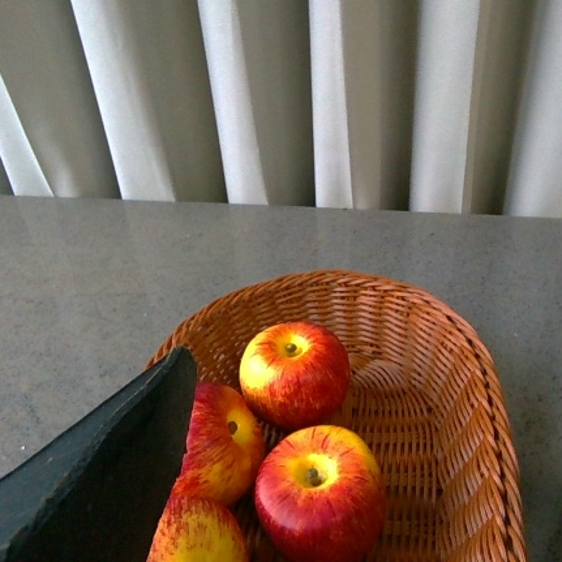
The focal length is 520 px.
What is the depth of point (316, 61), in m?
0.584
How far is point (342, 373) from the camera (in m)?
0.340
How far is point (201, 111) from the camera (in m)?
0.684
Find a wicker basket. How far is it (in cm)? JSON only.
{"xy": [425, 404], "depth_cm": 38.4}
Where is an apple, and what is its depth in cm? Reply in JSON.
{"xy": [318, 496], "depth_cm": 25.6}
